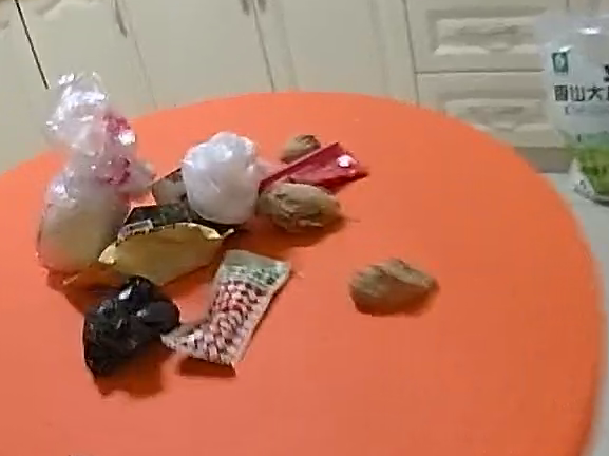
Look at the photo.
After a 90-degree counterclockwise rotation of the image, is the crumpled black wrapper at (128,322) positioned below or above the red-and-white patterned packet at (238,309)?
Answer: below
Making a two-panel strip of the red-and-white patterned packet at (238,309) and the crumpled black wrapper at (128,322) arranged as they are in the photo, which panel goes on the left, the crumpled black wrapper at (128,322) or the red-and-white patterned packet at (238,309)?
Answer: the crumpled black wrapper
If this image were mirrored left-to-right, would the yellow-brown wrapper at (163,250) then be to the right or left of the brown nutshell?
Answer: right
